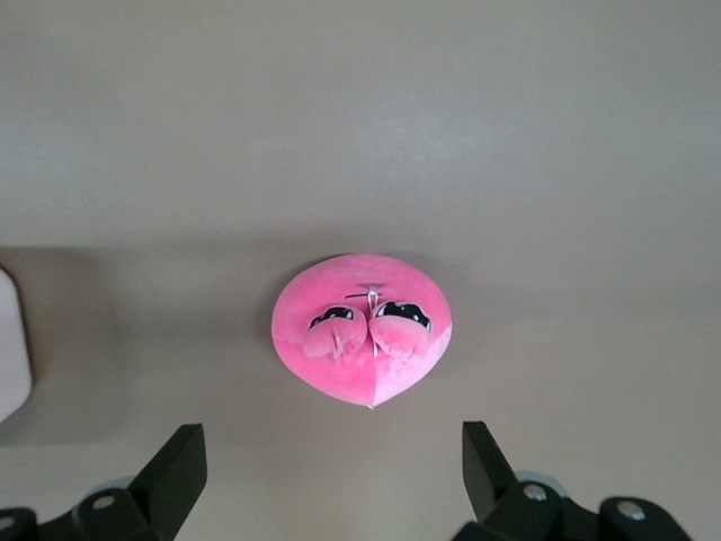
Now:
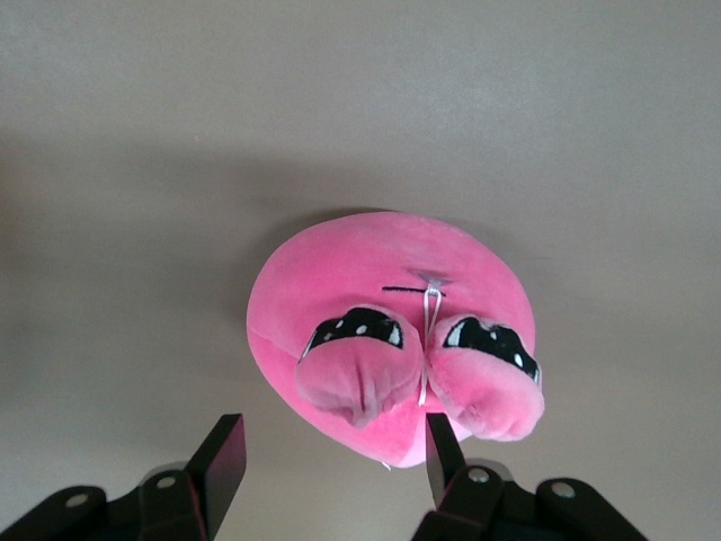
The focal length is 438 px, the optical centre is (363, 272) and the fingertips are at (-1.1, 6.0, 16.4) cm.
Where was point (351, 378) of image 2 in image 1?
[329, 336]
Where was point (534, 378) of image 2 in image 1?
[426, 326]
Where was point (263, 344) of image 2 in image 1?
[284, 344]
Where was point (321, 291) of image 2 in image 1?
[312, 305]
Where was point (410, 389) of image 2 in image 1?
[360, 339]
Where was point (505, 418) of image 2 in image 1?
[409, 345]
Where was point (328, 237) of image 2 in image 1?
[312, 275]
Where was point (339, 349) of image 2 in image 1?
[325, 326]
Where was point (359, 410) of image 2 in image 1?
[335, 351]
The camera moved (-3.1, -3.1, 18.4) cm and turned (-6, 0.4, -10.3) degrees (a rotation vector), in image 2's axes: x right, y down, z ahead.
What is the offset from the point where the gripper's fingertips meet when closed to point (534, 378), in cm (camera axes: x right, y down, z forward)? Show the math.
Match in image 1: (426, 326)
Lens distortion: small
Corrected for the turn = (426, 326) rotated by (6, -0.4, 10.3) degrees = (416, 290)
Disparity in x = 416 - 534 = -118 px
Pixels from centre = 416 - 363 = 53 px
Depth = (focal length * move right - pixels from centre * move ahead) / disparity = (438 * (-3.1) - 53 * 18.4) / (-118) = (-1357.8 - 975.2) / (-118) = -2333 / (-118) = 19.8 cm
Right of the camera = (x - centre x) * depth / focal length = (534 - 363) * 19.8 / 438 = 7.7 cm
Down from the camera = (y - centre y) * depth / focal length = (378 - 272) * 19.8 / 438 = 4.8 cm
Offset = (right, down, depth) - fingertips = (7.7, 4.8, 19.8) - (-1.1, 6.0, 16.4) = (8.8, -1.2, 3.4) cm
Between the fingers? no
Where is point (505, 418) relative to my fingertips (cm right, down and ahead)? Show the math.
Match in image 1: (409, 345)
Lens distortion: small
Corrected for the turn = (409, 345) rotated by (6, -0.4, 10.3) degrees = (396, 305)
Disparity in y = 305 - 418 = -113 px
Pixels from centre = 305 - 272 = 33 px
Depth = (focal length * move down - pixels from centre * move ahead) / disparity = (438 * (-3.1) - 33 * 18.4) / (-113) = (-1357.8 - 607.2) / (-113) = -1965 / (-113) = 17.4 cm
Right of the camera = (x - centre x) * depth / focal length = (505 - 363) * 17.4 / 438 = 5.6 cm
Down from the camera = (y - centre y) * depth / focal length = (418 - 272) * 17.4 / 438 = 5.8 cm
Offset = (right, down, depth) - fingertips = (5.6, 5.8, 17.4) - (-1.1, 6.0, 16.4) = (6.7, -0.2, 1.0) cm
Between the fingers? no
